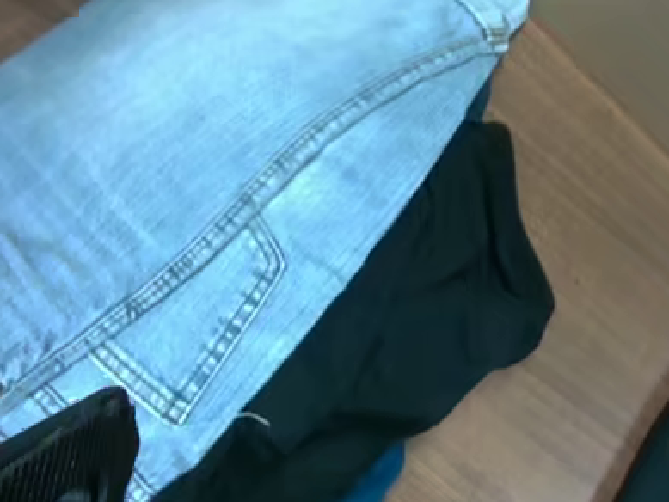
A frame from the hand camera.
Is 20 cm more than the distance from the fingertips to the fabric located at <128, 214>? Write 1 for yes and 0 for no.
0

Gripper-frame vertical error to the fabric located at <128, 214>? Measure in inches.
You'd move 2.4 in down.

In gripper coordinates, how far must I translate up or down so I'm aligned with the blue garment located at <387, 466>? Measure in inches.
The gripper should go 8.9 in down.

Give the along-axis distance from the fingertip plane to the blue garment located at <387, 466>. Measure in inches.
It's 7.0 in.

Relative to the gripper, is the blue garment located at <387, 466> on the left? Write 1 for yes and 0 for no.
1

